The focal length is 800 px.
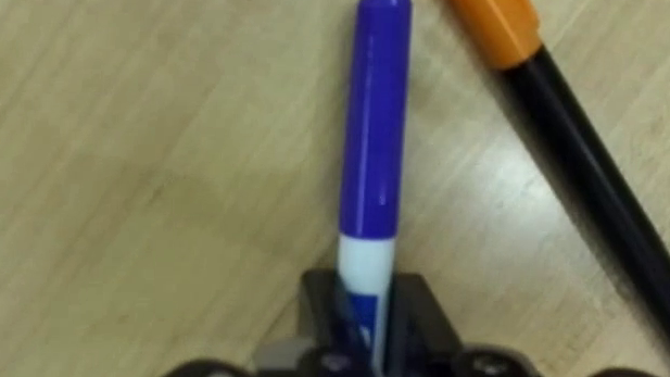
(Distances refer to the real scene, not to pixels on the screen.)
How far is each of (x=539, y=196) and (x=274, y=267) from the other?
58 millimetres

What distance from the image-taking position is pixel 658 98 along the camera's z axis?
178 millimetres

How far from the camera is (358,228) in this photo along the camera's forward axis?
0.16 metres

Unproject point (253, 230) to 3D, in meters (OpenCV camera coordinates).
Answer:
(-0.017, 0.009, 0.162)

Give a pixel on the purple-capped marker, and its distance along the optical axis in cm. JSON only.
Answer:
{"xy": [375, 121], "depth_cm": 15.4}

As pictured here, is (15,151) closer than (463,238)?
Yes

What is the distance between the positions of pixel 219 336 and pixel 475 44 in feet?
0.26

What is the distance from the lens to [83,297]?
156mm

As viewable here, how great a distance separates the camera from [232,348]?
0.17 metres

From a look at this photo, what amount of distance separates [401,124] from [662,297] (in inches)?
2.77

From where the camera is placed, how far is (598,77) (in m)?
0.17

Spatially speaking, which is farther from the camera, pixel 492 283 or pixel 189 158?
pixel 492 283

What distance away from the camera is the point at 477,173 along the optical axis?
172 mm

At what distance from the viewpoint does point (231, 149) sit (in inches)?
6.20

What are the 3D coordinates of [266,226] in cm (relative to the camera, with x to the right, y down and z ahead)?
(-1.4, 0.8, 16.3)

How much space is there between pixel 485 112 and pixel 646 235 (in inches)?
1.67

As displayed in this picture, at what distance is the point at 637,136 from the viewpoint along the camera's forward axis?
0.589 ft
